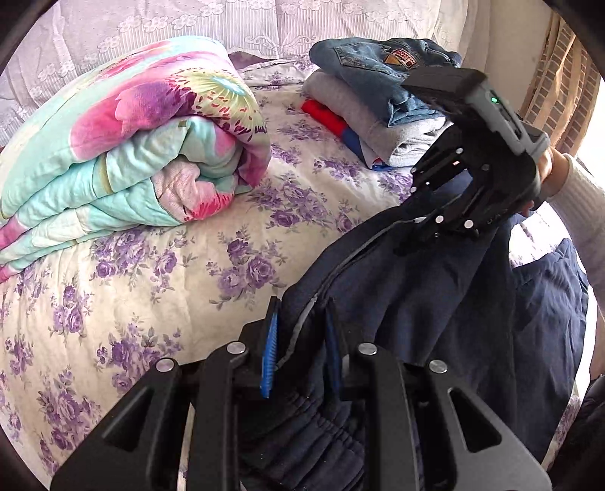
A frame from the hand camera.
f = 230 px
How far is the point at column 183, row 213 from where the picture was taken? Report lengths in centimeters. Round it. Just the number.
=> 16
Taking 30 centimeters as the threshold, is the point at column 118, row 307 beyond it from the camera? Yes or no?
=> no
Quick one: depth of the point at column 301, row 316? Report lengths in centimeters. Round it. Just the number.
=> 12
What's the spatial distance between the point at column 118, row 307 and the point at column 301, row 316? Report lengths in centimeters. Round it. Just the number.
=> 13
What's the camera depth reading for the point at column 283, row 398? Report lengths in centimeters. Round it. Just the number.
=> 9
